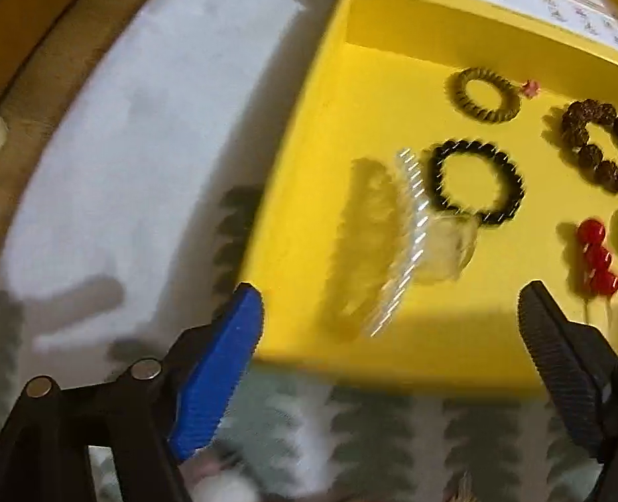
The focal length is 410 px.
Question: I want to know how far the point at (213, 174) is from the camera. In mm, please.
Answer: 240

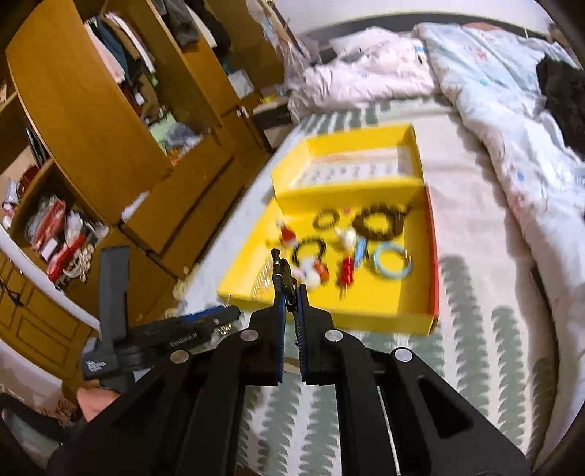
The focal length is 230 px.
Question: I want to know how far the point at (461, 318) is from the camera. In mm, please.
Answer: 218

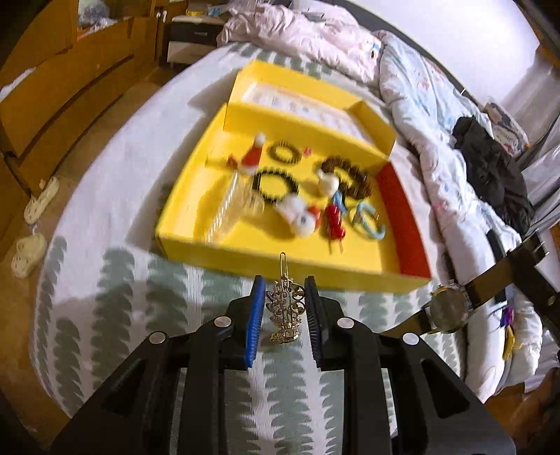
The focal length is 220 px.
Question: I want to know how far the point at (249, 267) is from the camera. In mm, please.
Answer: 209

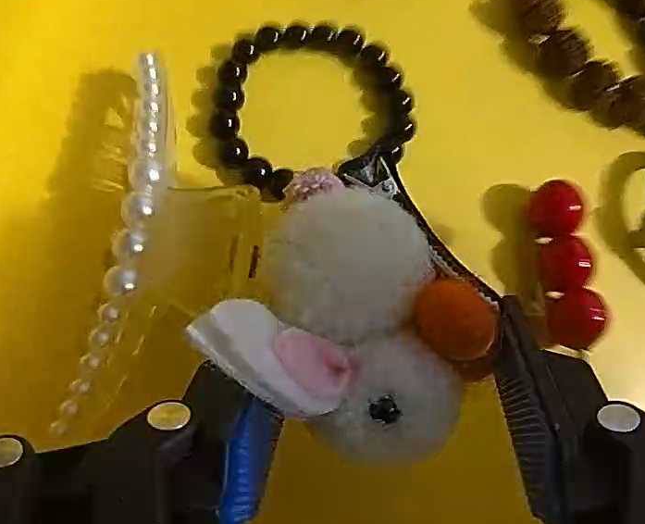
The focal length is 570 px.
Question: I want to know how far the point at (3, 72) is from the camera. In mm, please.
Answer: 162

